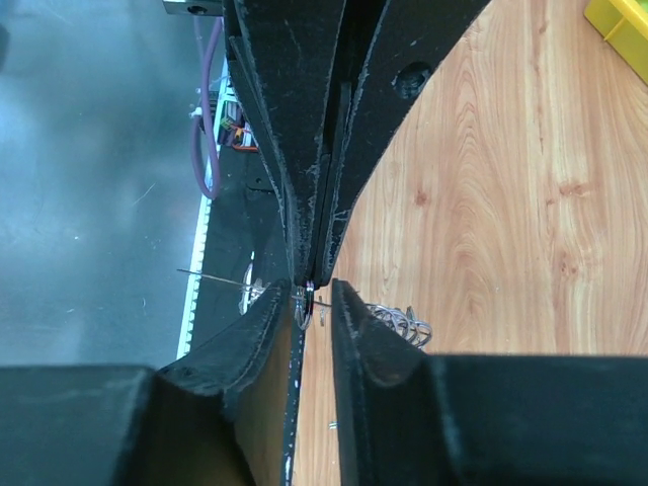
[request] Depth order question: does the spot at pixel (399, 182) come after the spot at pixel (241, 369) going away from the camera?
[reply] Yep.
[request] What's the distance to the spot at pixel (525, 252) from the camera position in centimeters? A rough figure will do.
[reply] 47 centimeters.
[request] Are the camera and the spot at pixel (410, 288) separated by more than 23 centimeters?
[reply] Yep.
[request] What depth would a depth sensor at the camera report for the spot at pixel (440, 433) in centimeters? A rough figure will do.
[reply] 3 centimeters.
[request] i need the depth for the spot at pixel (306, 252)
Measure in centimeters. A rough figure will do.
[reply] 13 centimeters.
